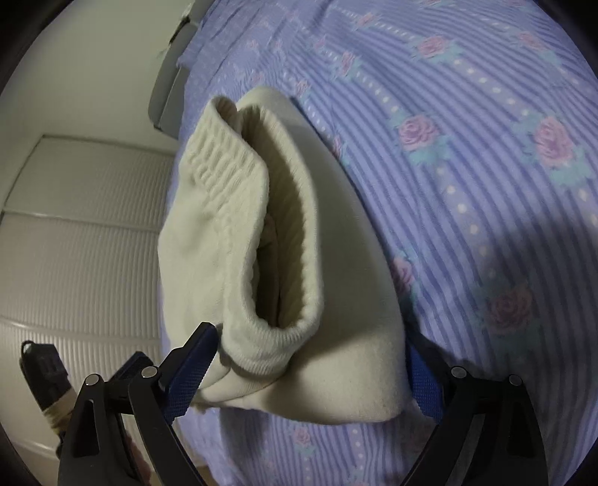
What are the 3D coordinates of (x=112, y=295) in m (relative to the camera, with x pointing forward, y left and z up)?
(1.183, 1.327, -0.265)

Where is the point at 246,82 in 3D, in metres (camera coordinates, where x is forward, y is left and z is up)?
(0.236, 0.076, 0.234)

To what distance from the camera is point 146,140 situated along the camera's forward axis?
167.3 centimetres

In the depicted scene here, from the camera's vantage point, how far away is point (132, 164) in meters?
1.596

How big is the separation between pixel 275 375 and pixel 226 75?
0.525 meters

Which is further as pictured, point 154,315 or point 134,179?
point 134,179

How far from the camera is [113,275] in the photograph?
1233mm

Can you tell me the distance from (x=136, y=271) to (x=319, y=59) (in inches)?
69.89

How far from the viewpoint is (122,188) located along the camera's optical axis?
1.471 meters

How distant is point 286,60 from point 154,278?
1727 millimetres

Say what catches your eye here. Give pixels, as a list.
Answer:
- pants (336, 374)
- waistband (269, 232)

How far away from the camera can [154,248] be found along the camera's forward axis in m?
1.530

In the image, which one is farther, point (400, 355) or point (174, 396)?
point (400, 355)

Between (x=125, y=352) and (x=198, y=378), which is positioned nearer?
(x=198, y=378)

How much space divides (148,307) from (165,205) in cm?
89.8

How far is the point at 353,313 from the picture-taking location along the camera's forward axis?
0.290 ft

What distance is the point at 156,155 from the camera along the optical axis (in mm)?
1804

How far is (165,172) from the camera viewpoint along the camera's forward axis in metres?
1.814
